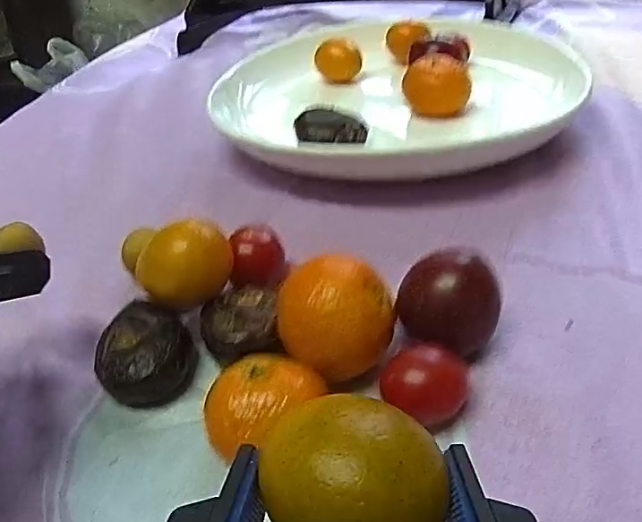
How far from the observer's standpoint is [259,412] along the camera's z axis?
0.17 metres

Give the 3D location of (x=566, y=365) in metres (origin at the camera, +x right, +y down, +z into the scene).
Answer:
(0.093, 0.038, 0.192)

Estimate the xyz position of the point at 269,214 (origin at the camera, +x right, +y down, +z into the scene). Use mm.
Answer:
(-28, -26, 301)

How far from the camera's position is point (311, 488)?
0.319 feet

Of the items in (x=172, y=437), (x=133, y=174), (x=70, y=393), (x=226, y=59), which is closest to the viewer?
(x=172, y=437)

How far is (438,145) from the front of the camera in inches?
10.08

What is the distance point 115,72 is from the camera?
21.96 inches

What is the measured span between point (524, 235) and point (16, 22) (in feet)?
5.39

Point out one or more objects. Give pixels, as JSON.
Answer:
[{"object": "plate", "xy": [261, 131]}]

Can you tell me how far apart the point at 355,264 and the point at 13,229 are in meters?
0.14

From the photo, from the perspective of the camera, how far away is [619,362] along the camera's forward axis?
0.19 metres

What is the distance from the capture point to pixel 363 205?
29.1cm

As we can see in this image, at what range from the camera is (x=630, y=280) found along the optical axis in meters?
0.22

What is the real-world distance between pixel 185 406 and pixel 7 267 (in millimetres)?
89

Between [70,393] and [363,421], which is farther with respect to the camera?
[70,393]

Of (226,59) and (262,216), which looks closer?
(262,216)

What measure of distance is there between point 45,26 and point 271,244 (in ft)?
5.29

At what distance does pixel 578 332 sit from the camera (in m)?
0.20
